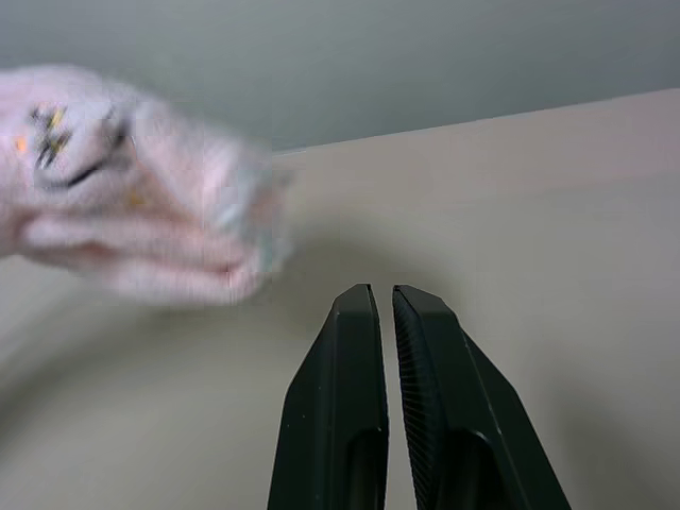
What's the camera depth reading for point (462, 374)? Roughly is fine. 0.07 m
What's the camera depth reading for point (402, 325)? Roughly is fine. 0.08 m
What's the camera depth reading for point (36, 163)? Roughly is fine. 0.16 m
What's the camera depth reading for point (62, 234)? Roughly is fine. 0.17 m
What's the camera depth reading for point (418, 449)? Roughly is fine. 0.07 m
What's the camera depth reading for point (160, 259)? Roughly is fine. 0.18 m
